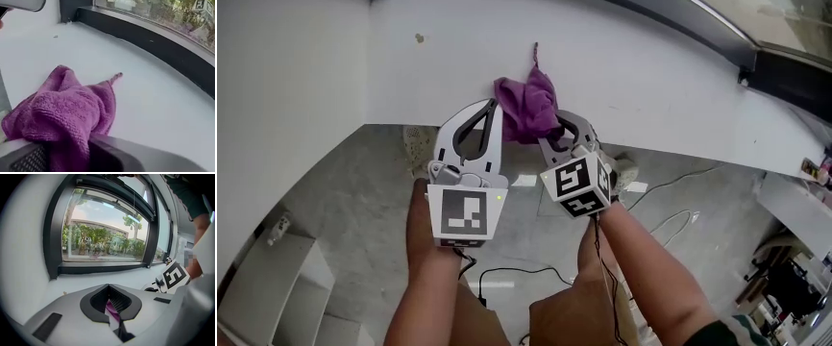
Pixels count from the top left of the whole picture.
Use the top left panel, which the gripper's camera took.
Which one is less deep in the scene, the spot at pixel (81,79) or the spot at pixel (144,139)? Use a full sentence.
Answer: Of the spot at pixel (81,79) and the spot at pixel (144,139), the one in front from the camera's view is the spot at pixel (144,139).
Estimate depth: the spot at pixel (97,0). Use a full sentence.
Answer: From the lens, the spot at pixel (97,0) is about 15 inches away.
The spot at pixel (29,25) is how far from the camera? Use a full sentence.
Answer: The spot at pixel (29,25) appears at a camera distance of 11 inches.
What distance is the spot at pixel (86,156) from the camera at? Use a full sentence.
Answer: The spot at pixel (86,156) appears at a camera distance of 3 inches.
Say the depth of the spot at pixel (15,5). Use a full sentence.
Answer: From where the picture was taken, the spot at pixel (15,5) is about 2 inches away.
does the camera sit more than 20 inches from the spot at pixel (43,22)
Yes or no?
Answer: no
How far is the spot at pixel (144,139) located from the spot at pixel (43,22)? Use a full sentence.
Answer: The straight-line distance between the spot at pixel (144,139) and the spot at pixel (43,22) is 16 inches.
